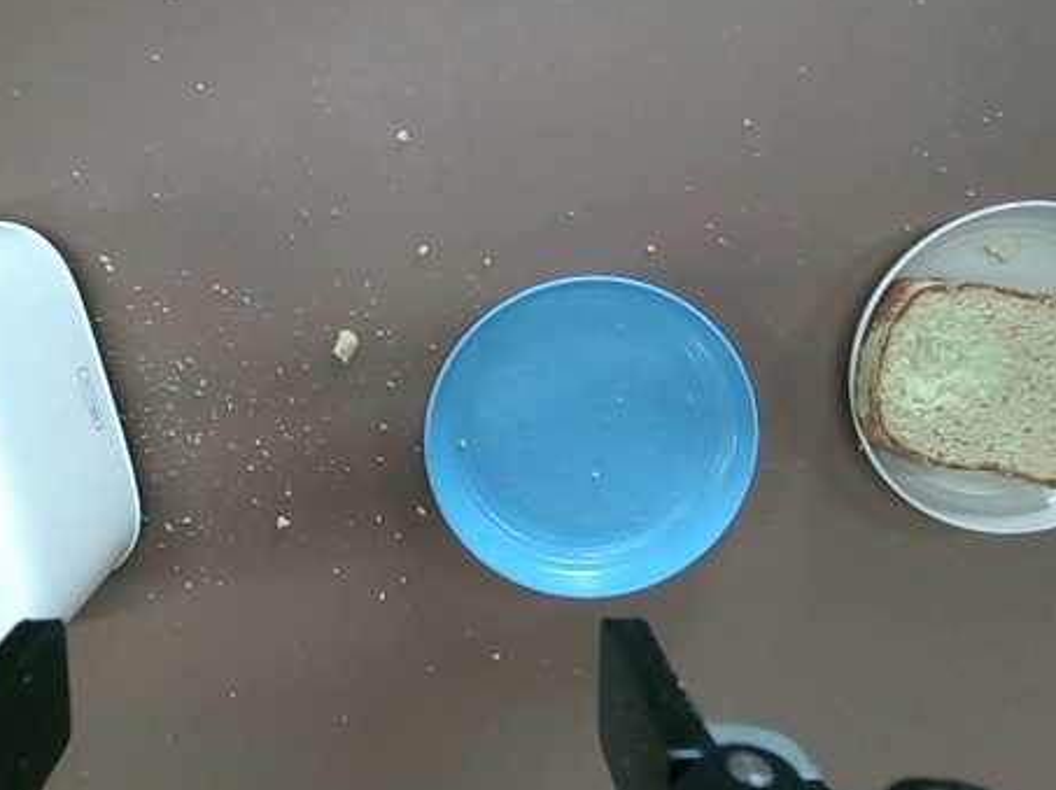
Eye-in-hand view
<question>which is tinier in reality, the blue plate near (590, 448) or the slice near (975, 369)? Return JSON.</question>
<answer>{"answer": "slice"}</answer>
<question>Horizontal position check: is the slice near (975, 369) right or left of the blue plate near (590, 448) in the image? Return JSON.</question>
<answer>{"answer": "right"}</answer>
